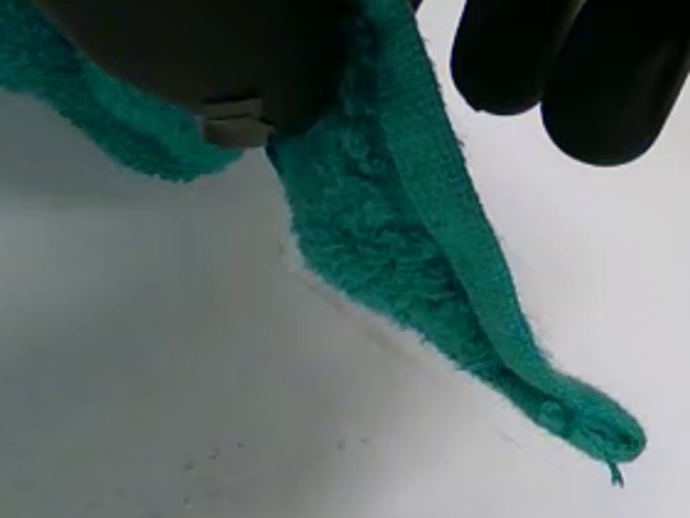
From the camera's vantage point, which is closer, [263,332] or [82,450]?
[82,450]

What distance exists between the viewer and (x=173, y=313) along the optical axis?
22.2cm

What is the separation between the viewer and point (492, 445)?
0.26 meters

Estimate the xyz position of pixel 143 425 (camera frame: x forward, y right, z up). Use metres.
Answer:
(0.207, -0.040, -0.034)

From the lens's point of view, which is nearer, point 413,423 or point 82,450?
point 82,450

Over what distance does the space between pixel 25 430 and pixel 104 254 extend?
0.140 ft

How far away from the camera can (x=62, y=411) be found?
0.20 meters

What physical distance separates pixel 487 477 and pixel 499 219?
3.35 inches

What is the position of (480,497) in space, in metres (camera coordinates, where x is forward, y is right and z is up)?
(0.252, 0.035, -0.061)

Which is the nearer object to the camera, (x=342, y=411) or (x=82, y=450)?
(x=82, y=450)

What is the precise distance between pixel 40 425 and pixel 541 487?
13.5 cm

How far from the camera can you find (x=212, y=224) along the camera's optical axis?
0.24 meters

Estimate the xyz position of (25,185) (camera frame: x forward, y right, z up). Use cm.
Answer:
(21.4, -6.7, 1.6)

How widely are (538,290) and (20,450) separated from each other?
0.538ft

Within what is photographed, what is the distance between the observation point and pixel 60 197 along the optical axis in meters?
0.22

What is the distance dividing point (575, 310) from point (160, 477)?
0.15 m

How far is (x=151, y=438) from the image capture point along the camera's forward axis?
206 mm

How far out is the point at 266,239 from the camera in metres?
0.25

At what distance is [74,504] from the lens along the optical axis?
0.631 ft

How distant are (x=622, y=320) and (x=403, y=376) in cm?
10.2

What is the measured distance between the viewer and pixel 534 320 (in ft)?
0.96
